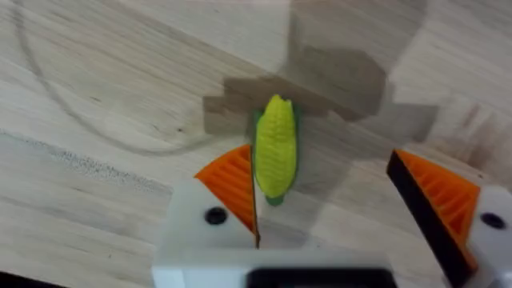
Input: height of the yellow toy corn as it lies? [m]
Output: 0.031 m
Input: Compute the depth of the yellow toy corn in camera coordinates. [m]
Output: 0.218 m
